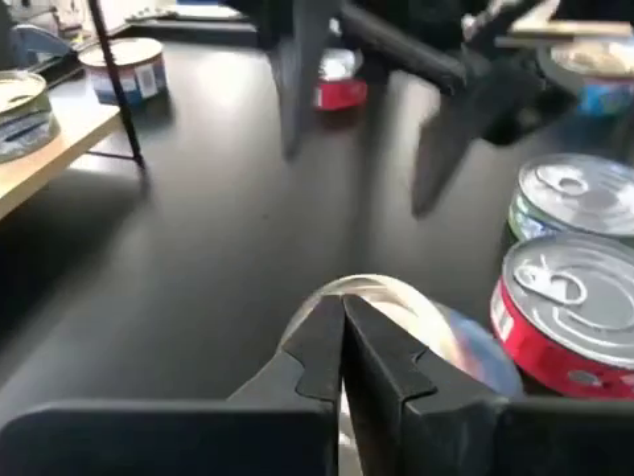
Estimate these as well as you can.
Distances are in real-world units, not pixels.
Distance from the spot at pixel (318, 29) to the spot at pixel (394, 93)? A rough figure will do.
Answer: Roughly 31cm.
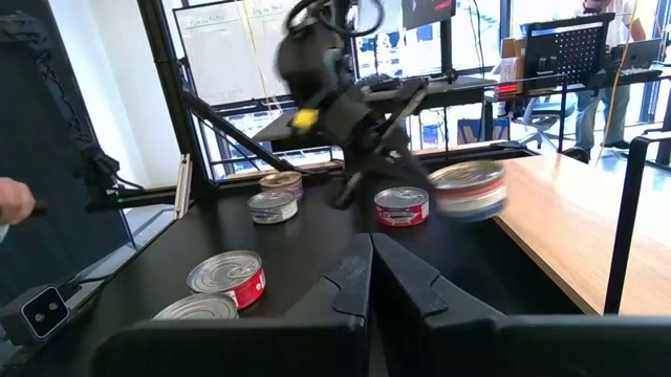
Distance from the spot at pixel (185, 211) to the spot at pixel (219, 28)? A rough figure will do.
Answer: Roughly 193cm.
